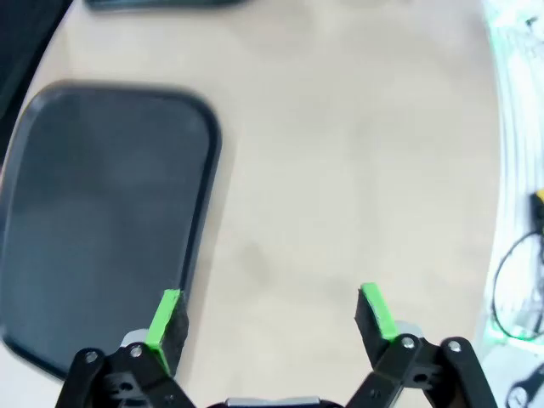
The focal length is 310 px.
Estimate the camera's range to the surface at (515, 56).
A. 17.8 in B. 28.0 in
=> A
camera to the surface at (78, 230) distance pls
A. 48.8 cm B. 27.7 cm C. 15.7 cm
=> B
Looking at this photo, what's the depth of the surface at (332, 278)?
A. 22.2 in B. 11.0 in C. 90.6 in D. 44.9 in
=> B
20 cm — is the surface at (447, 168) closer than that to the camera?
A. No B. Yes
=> A
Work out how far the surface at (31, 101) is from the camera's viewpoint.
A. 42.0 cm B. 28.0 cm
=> B
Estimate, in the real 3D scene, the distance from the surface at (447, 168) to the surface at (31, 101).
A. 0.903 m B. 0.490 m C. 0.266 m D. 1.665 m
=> B
